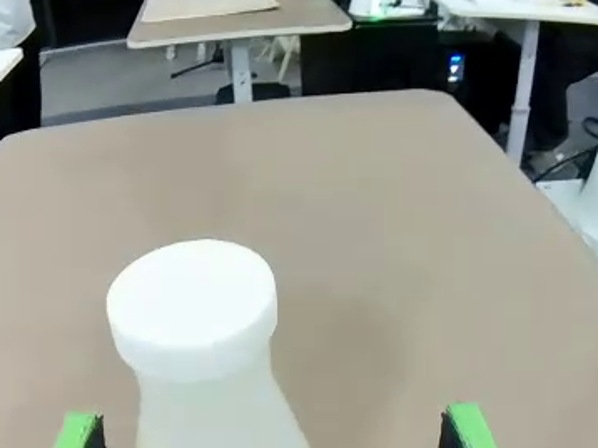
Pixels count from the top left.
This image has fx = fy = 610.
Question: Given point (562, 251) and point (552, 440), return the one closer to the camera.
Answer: Point (552, 440) is closer.

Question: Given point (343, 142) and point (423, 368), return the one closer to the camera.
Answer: Point (423, 368) is closer.

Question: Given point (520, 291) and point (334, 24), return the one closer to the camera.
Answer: Point (520, 291) is closer.

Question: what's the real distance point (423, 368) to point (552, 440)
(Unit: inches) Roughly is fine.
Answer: Roughly 4 in.

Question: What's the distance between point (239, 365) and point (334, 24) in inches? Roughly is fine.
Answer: Roughly 59 in in a straight line.

